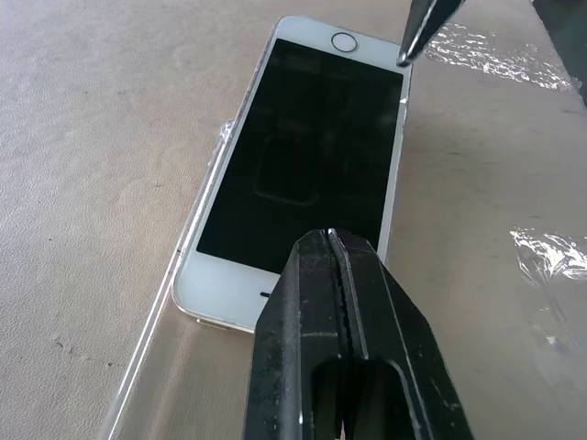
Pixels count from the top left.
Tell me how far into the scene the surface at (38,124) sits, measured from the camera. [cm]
About 14.0 centimeters.
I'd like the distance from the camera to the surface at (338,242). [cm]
About 7.9 centimeters.
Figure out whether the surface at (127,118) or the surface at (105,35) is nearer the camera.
The surface at (127,118).
